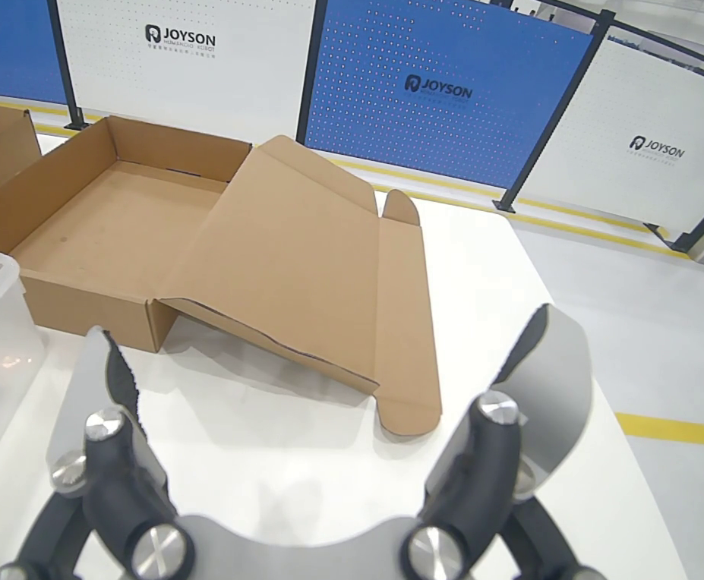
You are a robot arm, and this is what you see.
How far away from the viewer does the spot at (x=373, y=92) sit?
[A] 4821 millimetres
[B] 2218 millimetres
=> B
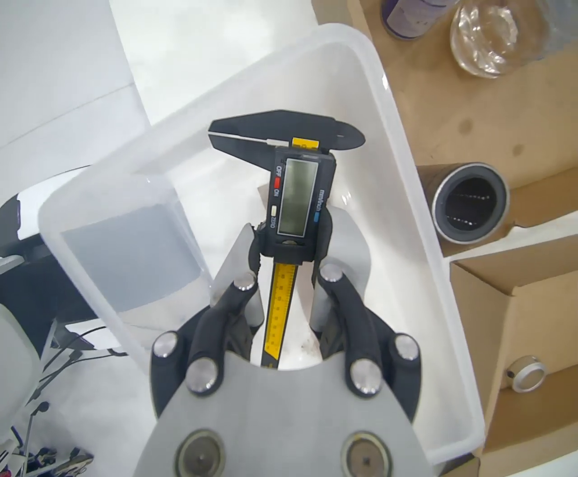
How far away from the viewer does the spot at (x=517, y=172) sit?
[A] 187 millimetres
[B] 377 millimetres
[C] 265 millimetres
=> A
